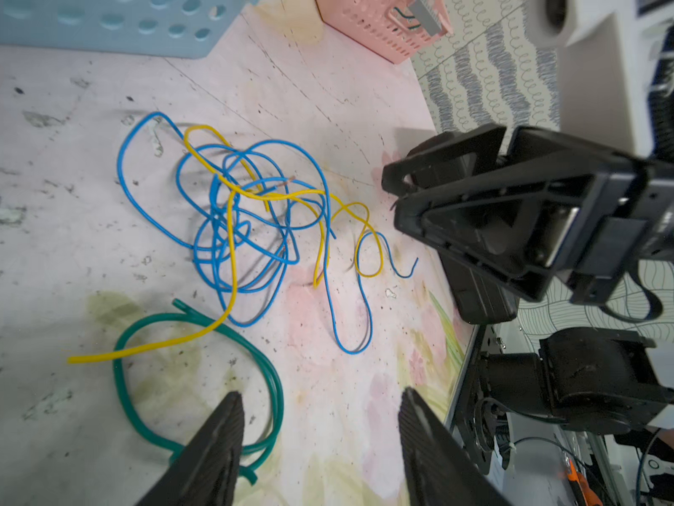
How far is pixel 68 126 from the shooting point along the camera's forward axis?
110 millimetres

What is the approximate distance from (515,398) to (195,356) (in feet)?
1.143

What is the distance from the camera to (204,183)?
0.497 feet

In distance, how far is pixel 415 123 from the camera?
44.9 centimetres

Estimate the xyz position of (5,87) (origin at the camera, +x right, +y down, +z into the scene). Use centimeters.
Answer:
(-12.4, -5.8, 9.8)

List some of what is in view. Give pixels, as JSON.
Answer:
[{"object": "green cable", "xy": [120, 385]}]

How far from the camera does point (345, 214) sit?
0.246 metres

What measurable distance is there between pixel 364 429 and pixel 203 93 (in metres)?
0.231

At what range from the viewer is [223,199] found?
0.158m

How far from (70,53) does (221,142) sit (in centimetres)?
7.2

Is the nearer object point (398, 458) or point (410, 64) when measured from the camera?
point (398, 458)

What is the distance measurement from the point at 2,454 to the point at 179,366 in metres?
0.053

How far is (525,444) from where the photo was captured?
45.1cm

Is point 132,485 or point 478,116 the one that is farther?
point 478,116

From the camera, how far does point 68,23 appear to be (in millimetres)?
101

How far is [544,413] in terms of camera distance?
31.4 centimetres

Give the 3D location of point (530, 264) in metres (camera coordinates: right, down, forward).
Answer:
(0.091, 0.005, 0.140)

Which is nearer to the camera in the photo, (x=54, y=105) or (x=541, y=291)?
(x=54, y=105)
